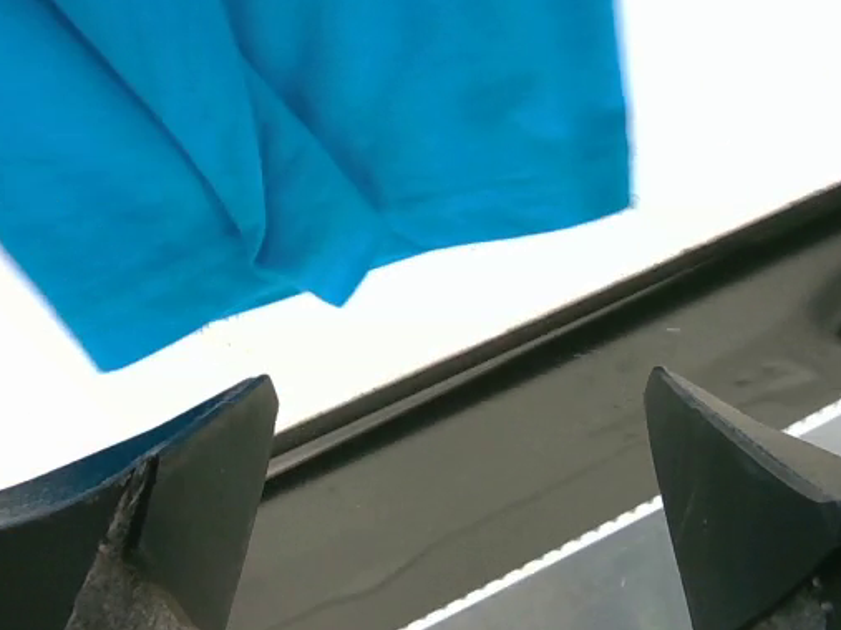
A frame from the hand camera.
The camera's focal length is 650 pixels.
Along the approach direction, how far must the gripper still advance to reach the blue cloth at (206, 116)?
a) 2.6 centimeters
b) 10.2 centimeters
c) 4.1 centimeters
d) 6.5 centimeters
d
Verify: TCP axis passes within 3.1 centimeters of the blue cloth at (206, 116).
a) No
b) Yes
a
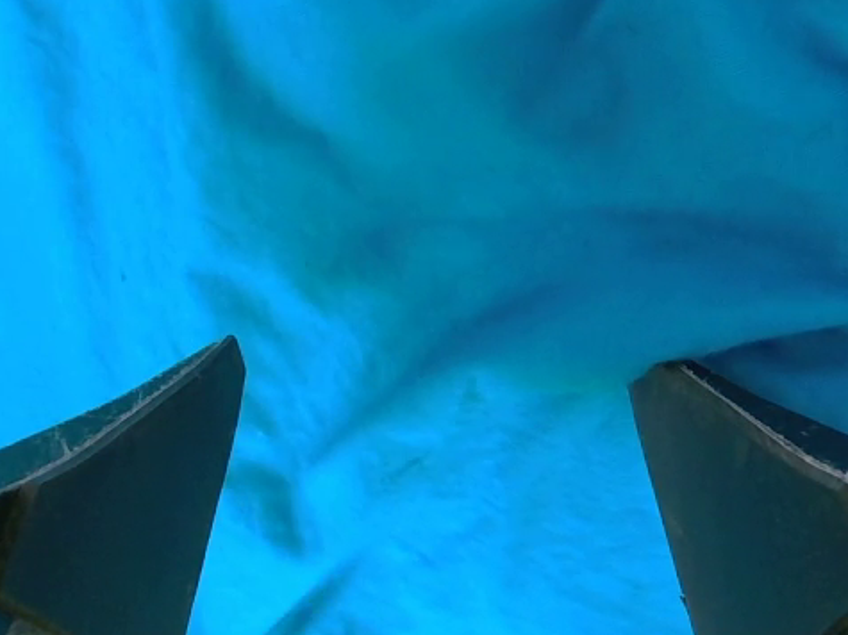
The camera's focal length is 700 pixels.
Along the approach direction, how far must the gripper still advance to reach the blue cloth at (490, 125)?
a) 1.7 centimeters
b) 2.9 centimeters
b
